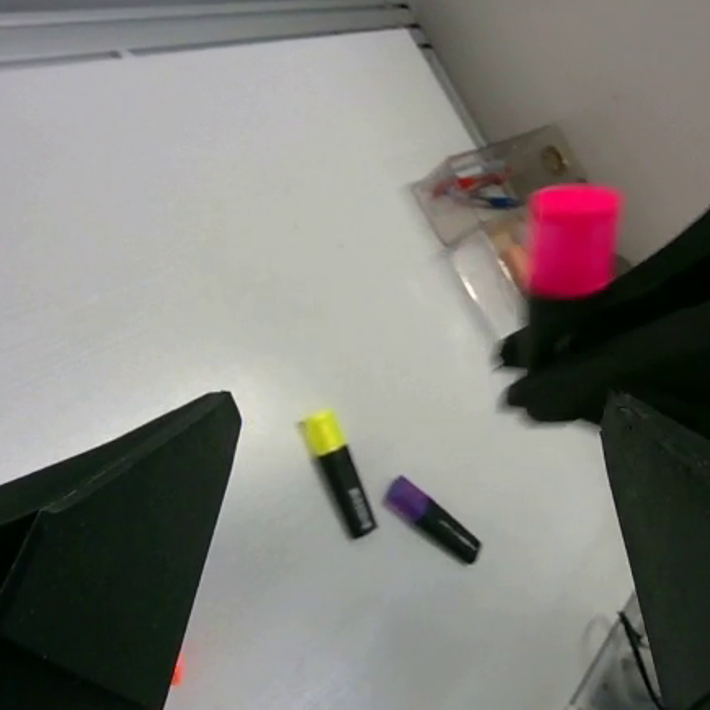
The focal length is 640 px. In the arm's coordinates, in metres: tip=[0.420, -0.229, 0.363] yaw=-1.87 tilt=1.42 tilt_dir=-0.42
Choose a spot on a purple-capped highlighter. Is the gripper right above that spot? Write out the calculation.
Purple-capped highlighter: at (405, 498)
Going straight down, the gripper lands at: (96, 582)
Error right in the image: about 0.222 m
Error up in the image: about 0.081 m
Image right, in the arm's axes = (cos(yaw), sin(yaw)) = (cos(-1.87), sin(-1.87)) = (-0.295, -0.956)
Image up, in the arm's axes = (-sin(yaw), cos(yaw)) = (0.956, -0.295)
Move = error right * image right + error up * image up = 0.222 * (-0.295, -0.956) + 0.081 * (0.956, -0.295) = (0.012, -0.236) m
New position = tip + move = (0.420, -0.229) + (0.012, -0.236) = (0.432, -0.465) m
Length of the move = sqrt(0.012^2 + (-0.236)^2) = 0.236 m
Lined up (within 0.02 m)? 0.236 >= 0.02, so no
